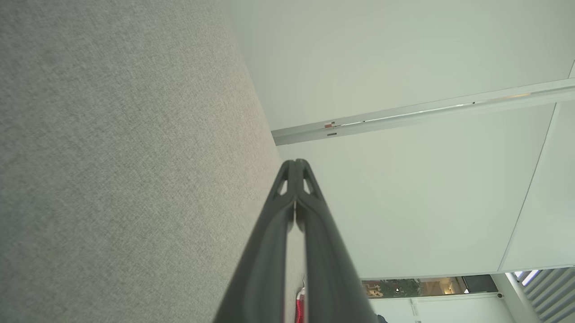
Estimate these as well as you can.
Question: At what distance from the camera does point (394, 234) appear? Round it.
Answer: 35 in

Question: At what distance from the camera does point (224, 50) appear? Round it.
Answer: 13 in

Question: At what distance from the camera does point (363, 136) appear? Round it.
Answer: 27 in

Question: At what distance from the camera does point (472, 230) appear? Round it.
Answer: 33 in

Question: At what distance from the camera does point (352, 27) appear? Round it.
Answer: 21 in

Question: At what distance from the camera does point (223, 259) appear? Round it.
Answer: 10 in

